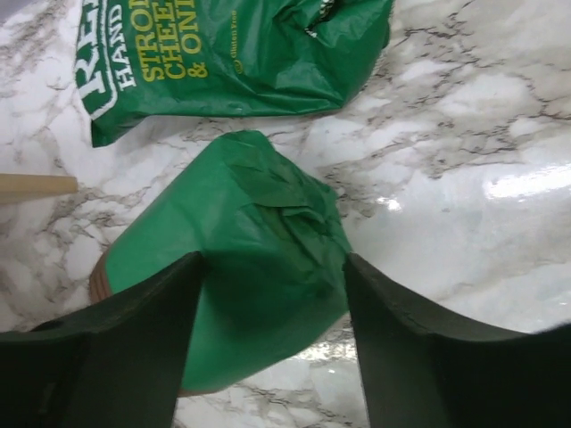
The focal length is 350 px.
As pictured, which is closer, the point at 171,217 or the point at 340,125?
the point at 171,217

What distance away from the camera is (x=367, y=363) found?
11.2 cm

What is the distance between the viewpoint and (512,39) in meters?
0.188

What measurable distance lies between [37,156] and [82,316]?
1.111 ft

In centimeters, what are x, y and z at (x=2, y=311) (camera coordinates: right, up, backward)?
(-31.7, -10.4, -38.3)

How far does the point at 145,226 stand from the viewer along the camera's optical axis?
0.529 feet

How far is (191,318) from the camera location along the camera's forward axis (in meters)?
0.132

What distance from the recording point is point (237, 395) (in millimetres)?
270

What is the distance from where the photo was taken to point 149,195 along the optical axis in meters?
0.291

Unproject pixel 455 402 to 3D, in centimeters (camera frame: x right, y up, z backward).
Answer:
(2.8, -3.1, -5.8)

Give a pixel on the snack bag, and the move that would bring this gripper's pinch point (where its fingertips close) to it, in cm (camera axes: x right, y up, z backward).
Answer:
[232,53], offset (-2.7, 11.8, -6.1)

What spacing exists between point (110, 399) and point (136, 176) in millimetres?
251

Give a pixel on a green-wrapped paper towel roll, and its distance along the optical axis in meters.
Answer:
(254,214), 0.140 meters

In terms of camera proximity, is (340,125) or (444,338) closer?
(444,338)

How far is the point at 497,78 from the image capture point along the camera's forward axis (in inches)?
7.55

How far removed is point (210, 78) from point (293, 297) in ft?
0.486

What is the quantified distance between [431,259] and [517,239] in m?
0.047

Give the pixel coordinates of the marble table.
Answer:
[464,107]

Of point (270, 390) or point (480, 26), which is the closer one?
point (480, 26)

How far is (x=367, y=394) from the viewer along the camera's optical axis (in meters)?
0.113
